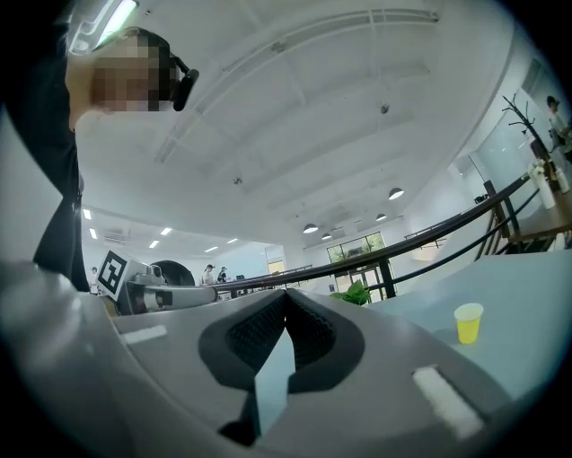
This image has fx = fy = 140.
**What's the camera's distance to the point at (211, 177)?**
The point at (211, 177) appears at a camera distance of 3.13 meters.

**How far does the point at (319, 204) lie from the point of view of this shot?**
The distance between the camera and the point at (319, 204) comes out to 5.87 meters.

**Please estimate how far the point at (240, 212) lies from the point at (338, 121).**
Measured in 3D, the distance from the point at (240, 212) to the point at (338, 121) is 3.66 meters.

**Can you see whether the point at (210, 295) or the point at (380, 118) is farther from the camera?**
Between the point at (210, 295) and the point at (380, 118), the greater distance from the camera belongs to the point at (380, 118).

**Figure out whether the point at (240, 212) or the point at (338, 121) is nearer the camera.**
Comparing how far the point at (338, 121) and the point at (240, 212) are from the camera, the nearer is the point at (338, 121).

